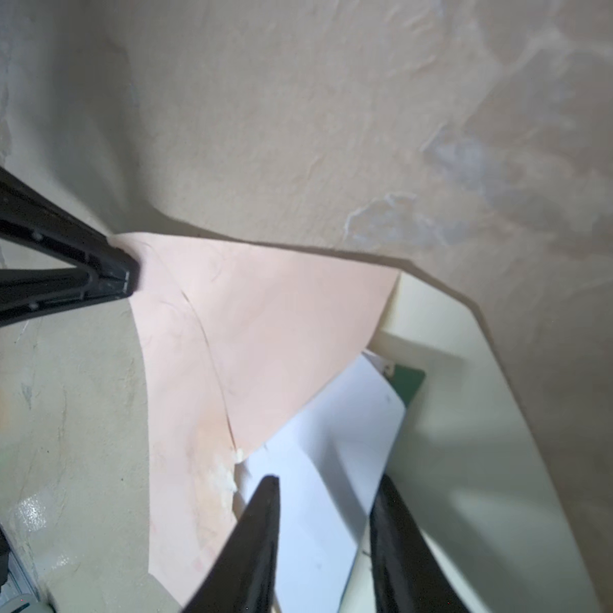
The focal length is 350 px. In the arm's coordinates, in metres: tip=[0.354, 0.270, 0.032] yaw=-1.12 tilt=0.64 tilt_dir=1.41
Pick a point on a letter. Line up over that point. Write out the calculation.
Letter: pixel (333, 441)
Where the gripper would land: (332, 487)
Error right in the picture: about 0.000 m
Error up in the picture: about 0.013 m
Picture right, in the arm's axes = (cos(yaw), sin(yaw)) = (cos(-1.12), sin(-1.12)) = (0.436, -0.900)
Picture up, in the arm's axes = (-sin(yaw), cos(yaw)) = (0.900, 0.436)
Move = error right * picture right + error up * picture up = 0.000 * (0.436, -0.900) + 0.013 * (0.900, 0.436) = (0.012, 0.006) m
Goal = tip + move = (0.354, 0.270) + (0.012, 0.006) = (0.366, 0.276) m
Length of the move = sqrt(0.012^2 + 0.006^2) = 0.013 m
Lined up to begin with (within 0.02 m)? 0.013 < 0.02, so yes
